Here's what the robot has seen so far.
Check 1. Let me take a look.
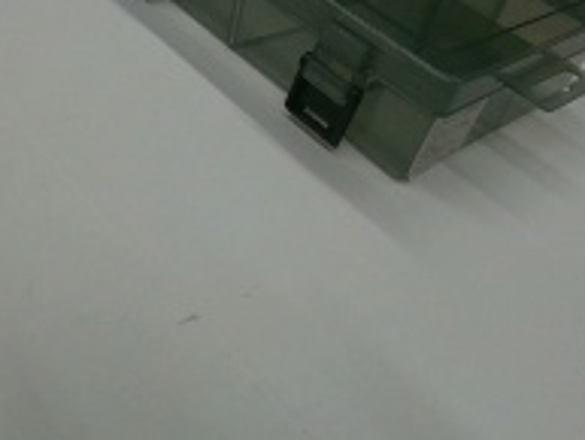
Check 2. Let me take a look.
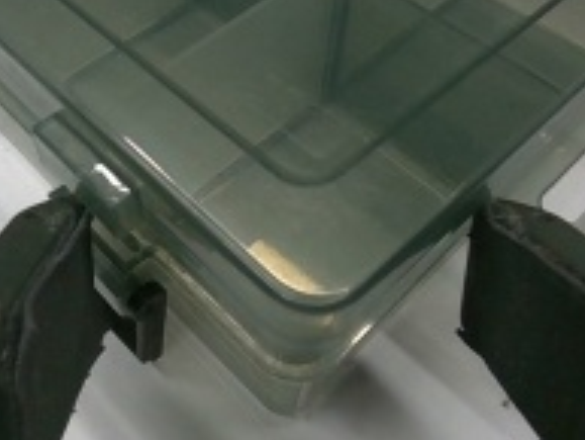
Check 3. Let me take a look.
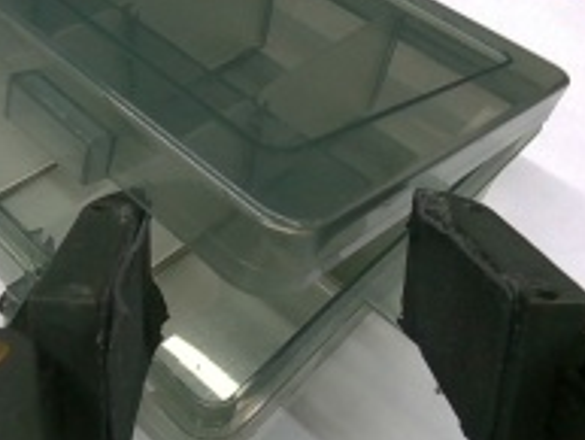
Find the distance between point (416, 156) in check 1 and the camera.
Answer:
23.2 centimetres
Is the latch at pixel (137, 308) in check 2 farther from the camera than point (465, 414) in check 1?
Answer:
no
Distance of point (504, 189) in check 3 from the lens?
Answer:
21.7 centimetres
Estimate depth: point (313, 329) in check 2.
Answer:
7.4 centimetres
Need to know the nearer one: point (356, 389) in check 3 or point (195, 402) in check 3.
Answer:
point (195, 402) in check 3
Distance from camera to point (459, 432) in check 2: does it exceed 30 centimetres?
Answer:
no
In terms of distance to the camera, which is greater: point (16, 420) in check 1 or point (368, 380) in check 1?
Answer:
point (368, 380) in check 1
